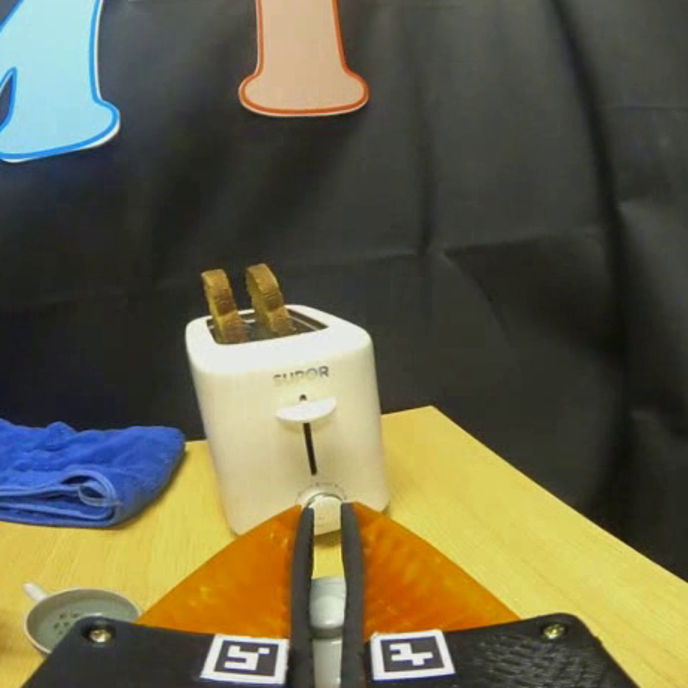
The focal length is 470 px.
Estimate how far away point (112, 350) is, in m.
0.47
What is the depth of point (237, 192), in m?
0.49
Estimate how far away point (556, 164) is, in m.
0.48
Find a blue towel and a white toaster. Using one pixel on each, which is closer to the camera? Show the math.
Blue towel: pixel (63, 477), depth ≈ 33.4 cm
White toaster: pixel (282, 387), depth ≈ 28.2 cm
Comparison: 28.2 < 33.4
Answer: white toaster
